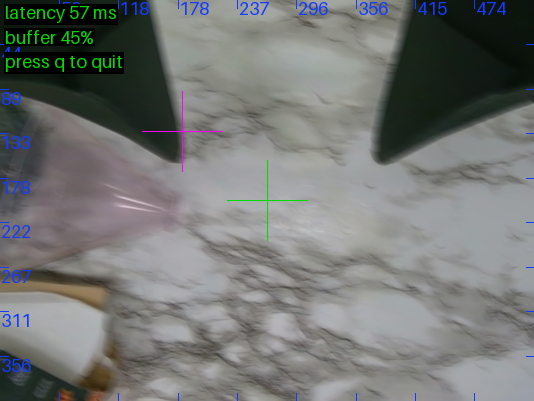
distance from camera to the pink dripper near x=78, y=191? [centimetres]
27.1cm
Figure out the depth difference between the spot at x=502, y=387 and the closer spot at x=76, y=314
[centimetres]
5.0cm
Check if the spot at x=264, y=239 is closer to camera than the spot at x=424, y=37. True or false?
False
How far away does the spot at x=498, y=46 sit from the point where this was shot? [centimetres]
7.1cm
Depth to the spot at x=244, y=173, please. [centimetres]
27.7cm
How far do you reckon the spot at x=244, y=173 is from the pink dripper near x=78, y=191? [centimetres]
13.9cm
